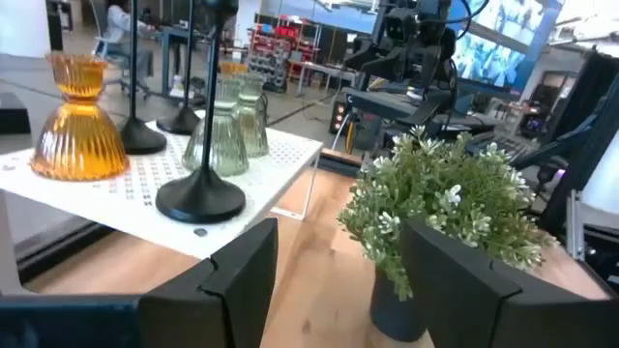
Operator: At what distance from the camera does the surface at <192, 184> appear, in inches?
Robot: Approximately 9.7 in.
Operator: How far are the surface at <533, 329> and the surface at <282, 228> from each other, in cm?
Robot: Approximately 44.1 cm.
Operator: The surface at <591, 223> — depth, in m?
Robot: Approximately 0.626 m.
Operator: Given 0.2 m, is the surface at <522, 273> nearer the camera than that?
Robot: Yes.
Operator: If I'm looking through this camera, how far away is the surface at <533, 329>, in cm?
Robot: Approximately 5.1 cm.
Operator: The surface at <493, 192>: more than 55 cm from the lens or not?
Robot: No.
